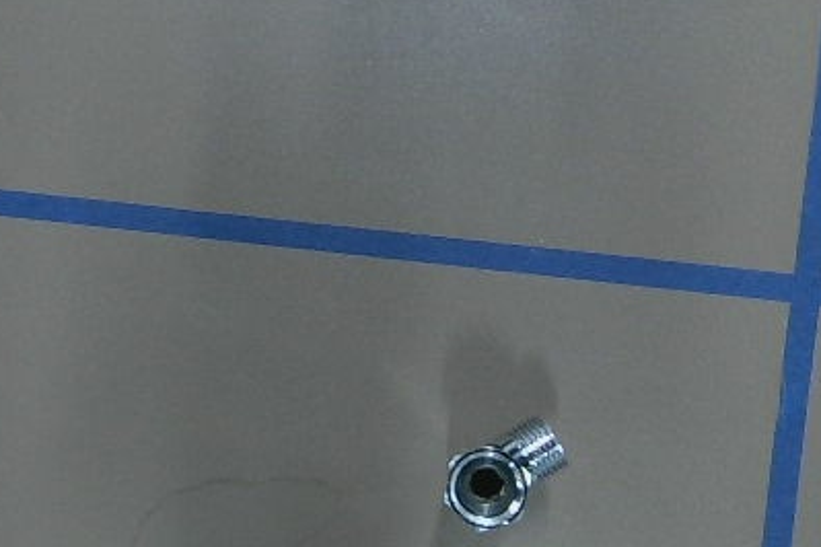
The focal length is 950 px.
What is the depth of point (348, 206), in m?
0.35
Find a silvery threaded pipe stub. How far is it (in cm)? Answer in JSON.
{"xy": [488, 482], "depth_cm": 30.1}
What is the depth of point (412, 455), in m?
0.34
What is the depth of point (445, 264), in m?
0.34
